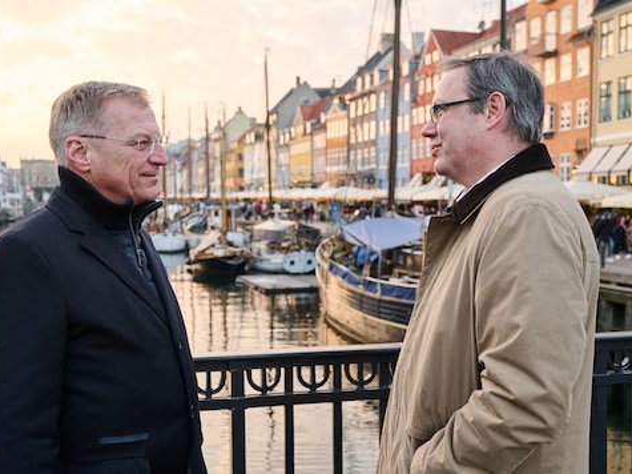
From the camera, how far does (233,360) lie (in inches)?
132

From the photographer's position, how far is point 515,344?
210 centimetres

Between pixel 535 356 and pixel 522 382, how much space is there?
2.9 inches

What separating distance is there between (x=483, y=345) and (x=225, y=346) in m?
20.8

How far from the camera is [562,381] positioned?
6.89 ft

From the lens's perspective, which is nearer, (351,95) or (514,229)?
(514,229)

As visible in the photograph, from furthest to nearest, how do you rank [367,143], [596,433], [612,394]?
[367,143] → [612,394] → [596,433]

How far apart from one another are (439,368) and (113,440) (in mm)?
910

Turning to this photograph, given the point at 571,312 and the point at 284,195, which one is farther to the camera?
the point at 284,195

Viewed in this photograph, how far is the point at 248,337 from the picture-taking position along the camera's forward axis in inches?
955

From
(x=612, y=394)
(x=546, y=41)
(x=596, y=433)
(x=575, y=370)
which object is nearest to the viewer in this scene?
(x=575, y=370)

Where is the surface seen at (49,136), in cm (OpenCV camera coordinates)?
(-79, -30, 250)

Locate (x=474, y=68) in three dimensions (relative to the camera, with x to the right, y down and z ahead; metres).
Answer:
(0.46, -0.49, 2.48)

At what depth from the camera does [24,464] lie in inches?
83.8

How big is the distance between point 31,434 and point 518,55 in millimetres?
1763

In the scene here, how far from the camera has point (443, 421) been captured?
7.64ft

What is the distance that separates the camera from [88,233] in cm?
236

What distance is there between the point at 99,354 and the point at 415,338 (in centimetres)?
91

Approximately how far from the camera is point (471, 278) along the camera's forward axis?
2.27 meters

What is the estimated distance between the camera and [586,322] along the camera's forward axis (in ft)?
7.48

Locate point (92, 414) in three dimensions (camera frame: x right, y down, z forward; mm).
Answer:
(-604, 480, 2277)

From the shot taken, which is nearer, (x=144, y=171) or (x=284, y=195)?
(x=144, y=171)

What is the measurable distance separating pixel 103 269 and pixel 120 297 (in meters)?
0.09
